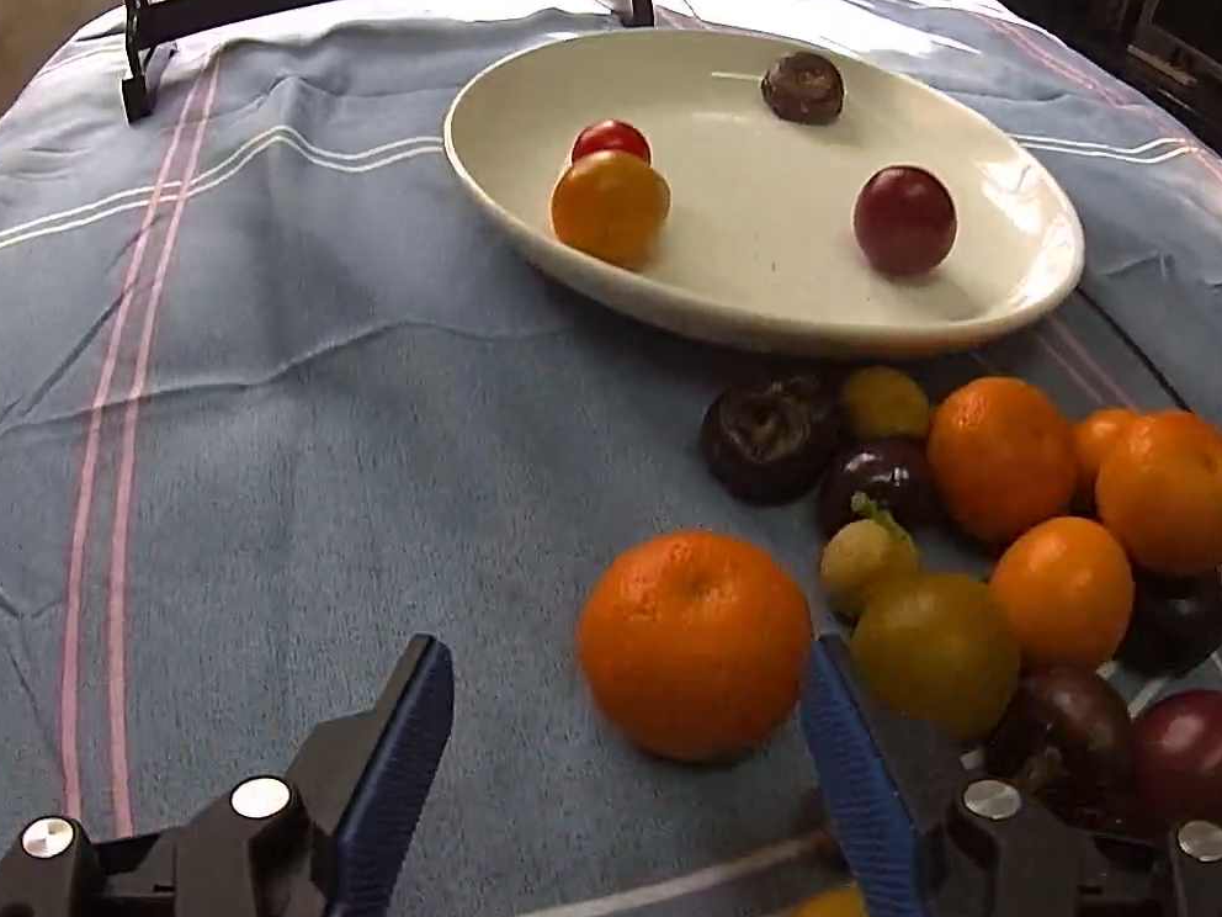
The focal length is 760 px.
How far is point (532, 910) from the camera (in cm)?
12.7
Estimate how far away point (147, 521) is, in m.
0.176
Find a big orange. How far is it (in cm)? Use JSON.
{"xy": [694, 642], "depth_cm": 13.1}
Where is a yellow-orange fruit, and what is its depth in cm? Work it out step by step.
Pixel: (609, 207)
Opposite edges: (555, 187), (664, 224)
Size in the image = sqrt((664 - 555)**2 + (224 - 187)**2) = 115 px
Physical size ~ 3.8 cm
Distance from the camera = focal length * physical size / size in the image = 760 * 3.8 / 115 = 25.1 cm
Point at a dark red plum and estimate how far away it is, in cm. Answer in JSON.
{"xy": [903, 220], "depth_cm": 24.2}
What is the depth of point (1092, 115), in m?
0.448
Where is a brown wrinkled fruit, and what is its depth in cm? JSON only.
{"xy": [802, 88], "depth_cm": 33.5}
